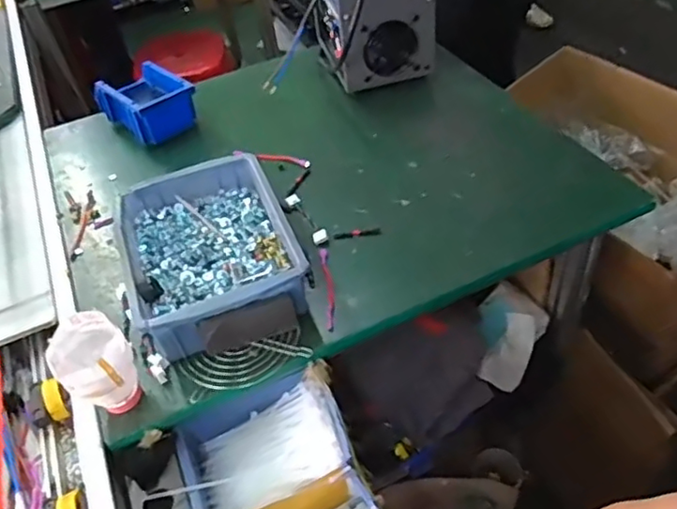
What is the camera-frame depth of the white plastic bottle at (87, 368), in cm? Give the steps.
Opposite edges: (94, 310), (94, 405)
Real size across the line of sight ≈ 9.3 cm
Apparent size = 405 - 310 = 95 px
Focal length ≈ 610 px
Depth = focal length · real size / apparent size = 610 · 9.3 / 95 = 59.7 cm
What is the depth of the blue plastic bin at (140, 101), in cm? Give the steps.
Opposite edges: (96, 103), (194, 103)
Real size across the line of sight ≈ 15.7 cm
Apparent size = 194 - 96 = 98 px
Depth = focal length · real size / apparent size = 610 · 15.7 / 98 = 97.7 cm
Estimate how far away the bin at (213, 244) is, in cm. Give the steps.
Opposite edges: (131, 319), (309, 262)
Real size across the line of sight ≈ 22.1 cm
Apparent size = √((309 - 131)² + (319 - 262)²) = 187 px
Depth = focal length · real size / apparent size = 610 · 22.1 / 187 = 72.1 cm
